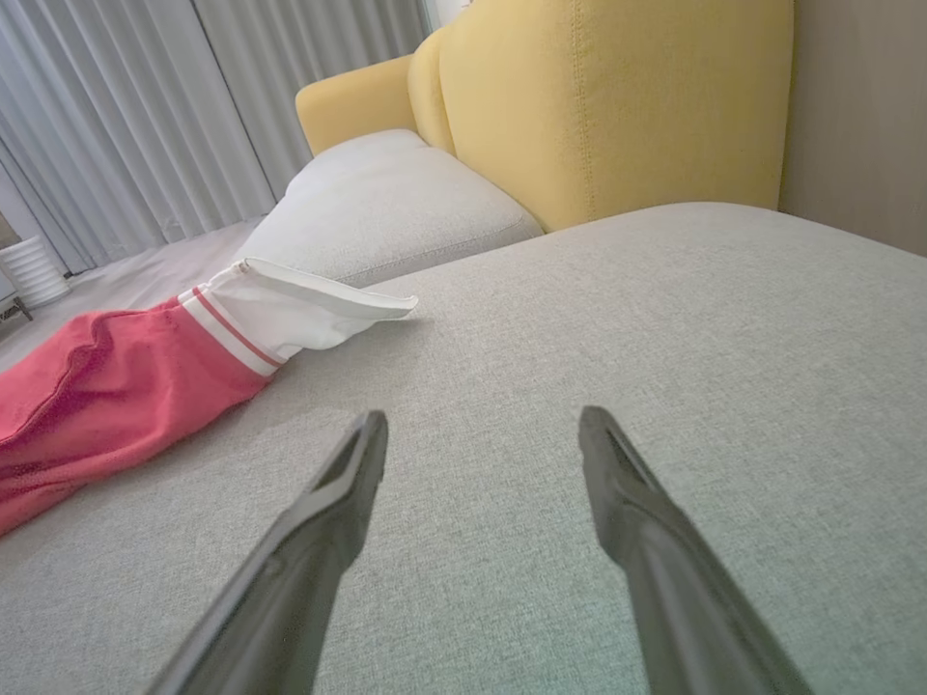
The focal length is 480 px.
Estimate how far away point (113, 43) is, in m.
2.943
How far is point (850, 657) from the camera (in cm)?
14.5
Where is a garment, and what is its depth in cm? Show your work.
Location: (80, 406)
Edges: (77, 318), (144, 461)
Span in pixels = sqrt((144 - 77)^2 + (461 - 318)^2) = 158 px
Physical span ≈ 9.4 cm
Distance = focal length * physical span / span in pixels = 480 * 9.4 / 158 = 28.6 cm
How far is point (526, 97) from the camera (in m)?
0.692
